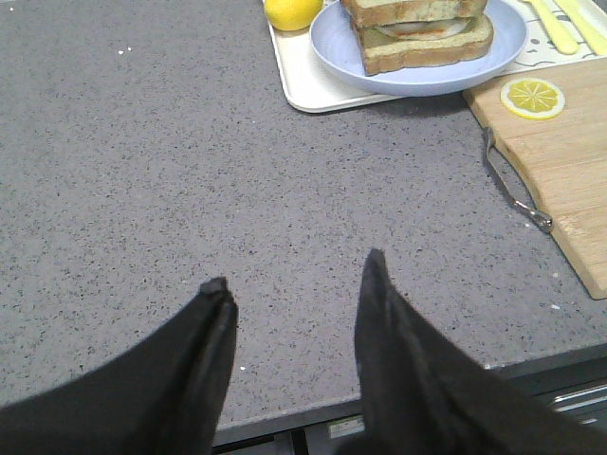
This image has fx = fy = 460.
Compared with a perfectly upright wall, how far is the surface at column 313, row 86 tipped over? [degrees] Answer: 89
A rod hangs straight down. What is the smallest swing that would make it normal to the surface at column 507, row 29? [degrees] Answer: 37
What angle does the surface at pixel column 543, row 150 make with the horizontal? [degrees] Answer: 1
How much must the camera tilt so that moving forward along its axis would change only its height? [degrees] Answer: 36
